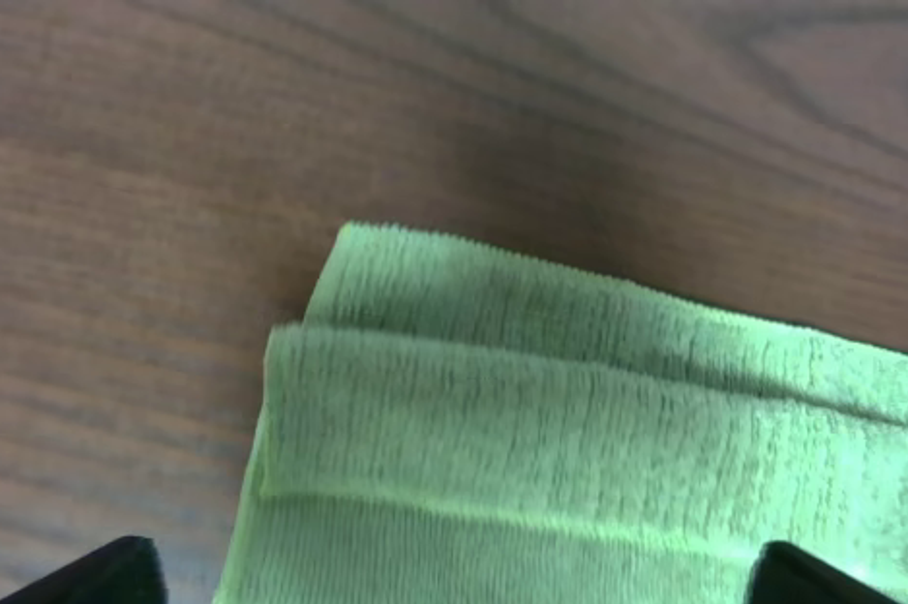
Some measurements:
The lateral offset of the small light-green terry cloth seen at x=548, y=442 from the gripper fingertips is three centimetres to the right.
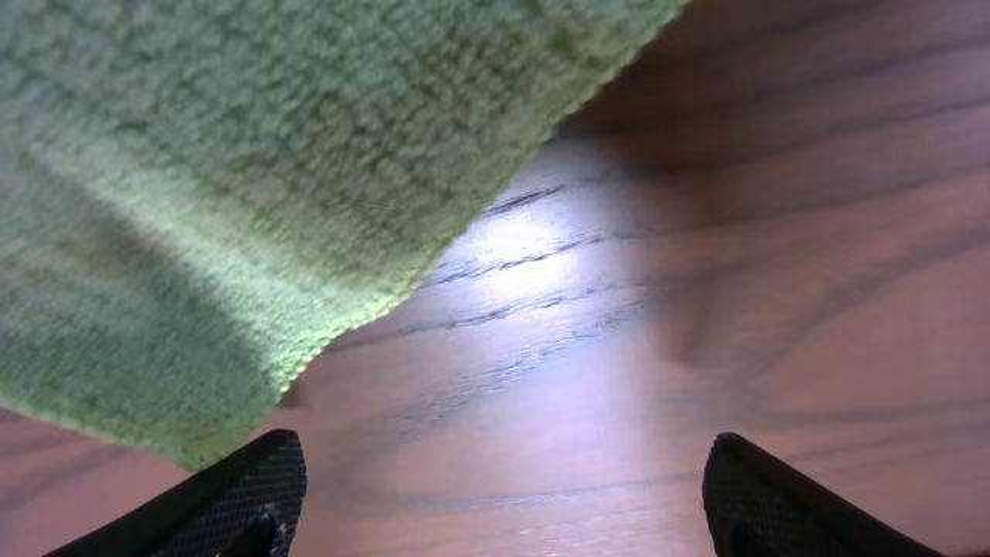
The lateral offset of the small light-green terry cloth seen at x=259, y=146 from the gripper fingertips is three centimetres to the left.
